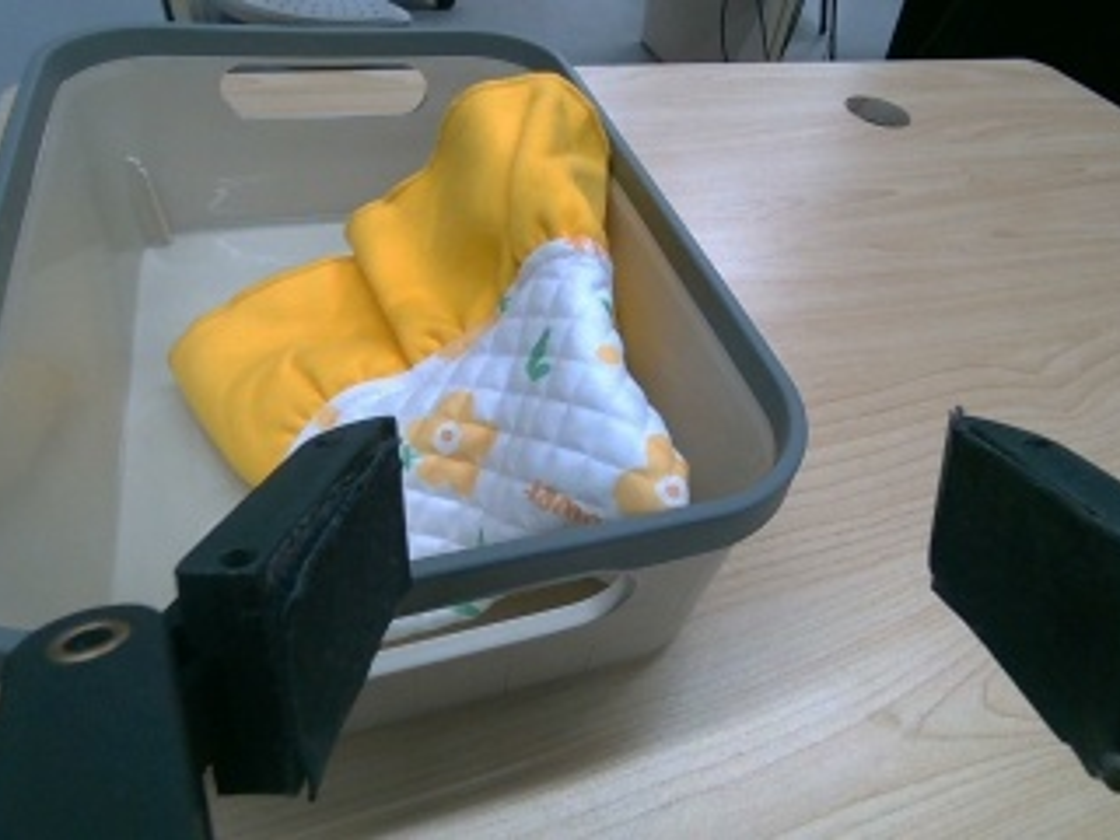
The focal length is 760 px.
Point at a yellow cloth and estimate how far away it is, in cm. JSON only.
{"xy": [348, 320], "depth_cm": 26.7}
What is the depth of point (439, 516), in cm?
21.9
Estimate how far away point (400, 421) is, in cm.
22.8
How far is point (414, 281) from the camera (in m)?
0.26
